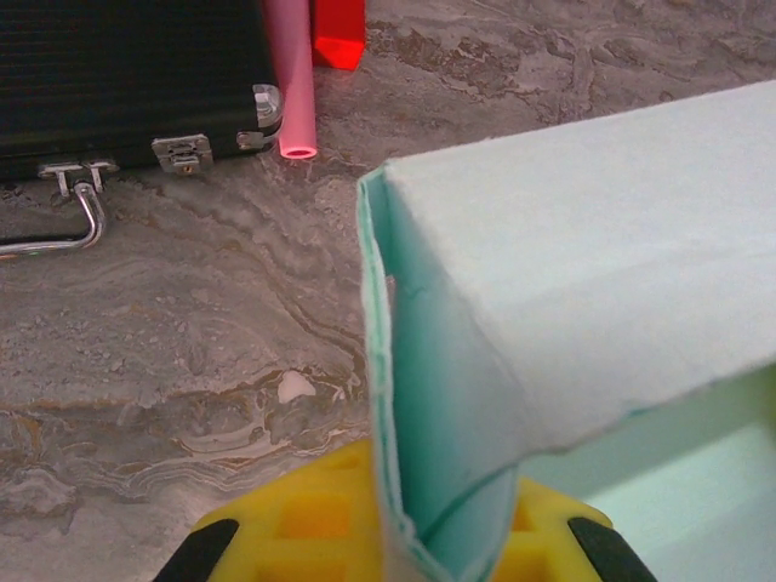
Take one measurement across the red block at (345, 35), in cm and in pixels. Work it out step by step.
True size: about 3.1 cm
Edges: (312, 35), (364, 35)
Size in pixels = 364 - 312 = 52 px
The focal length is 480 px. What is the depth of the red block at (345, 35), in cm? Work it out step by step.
Distance = focal length * true size / size in pixels = 480 * 3.1 / 52 = 28.6 cm
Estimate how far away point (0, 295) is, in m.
0.245
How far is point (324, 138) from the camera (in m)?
0.304
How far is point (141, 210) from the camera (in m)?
0.269
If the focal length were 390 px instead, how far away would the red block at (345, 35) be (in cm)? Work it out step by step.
Distance = focal length * true size / size in pixels = 390 * 3.1 / 52 = 23.2 cm
